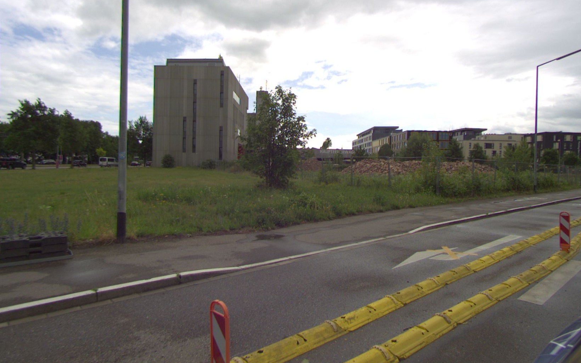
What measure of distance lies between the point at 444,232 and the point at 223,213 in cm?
560

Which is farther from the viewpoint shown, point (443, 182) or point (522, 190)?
point (522, 190)

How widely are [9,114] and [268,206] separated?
5849 cm

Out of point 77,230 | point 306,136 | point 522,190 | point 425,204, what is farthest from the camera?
point 522,190

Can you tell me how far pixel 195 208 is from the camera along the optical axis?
10.6m

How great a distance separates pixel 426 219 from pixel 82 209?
31.4 ft

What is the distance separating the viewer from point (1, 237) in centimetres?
487

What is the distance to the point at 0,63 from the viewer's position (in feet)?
15.6

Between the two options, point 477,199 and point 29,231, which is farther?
point 477,199

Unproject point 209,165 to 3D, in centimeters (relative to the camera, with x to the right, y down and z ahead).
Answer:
(-1800, -337, 7695)

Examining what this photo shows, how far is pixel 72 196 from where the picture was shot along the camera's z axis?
14.5m

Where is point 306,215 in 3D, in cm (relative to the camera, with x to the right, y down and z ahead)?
(44, 89, 970)

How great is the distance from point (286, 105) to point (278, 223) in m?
10.4

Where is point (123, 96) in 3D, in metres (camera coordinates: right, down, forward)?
(-2.98, -1.46, 6.11)

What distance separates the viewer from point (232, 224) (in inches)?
321

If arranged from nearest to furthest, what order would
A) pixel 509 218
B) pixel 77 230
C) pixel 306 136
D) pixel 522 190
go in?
pixel 77 230
pixel 509 218
pixel 306 136
pixel 522 190

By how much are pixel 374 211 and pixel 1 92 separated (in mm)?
9825

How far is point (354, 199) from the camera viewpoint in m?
12.9

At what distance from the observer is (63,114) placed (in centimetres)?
6077

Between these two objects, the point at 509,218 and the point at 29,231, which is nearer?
the point at 29,231

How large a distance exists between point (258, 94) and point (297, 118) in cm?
249

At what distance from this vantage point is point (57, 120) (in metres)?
54.3

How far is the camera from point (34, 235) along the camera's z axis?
5.05m
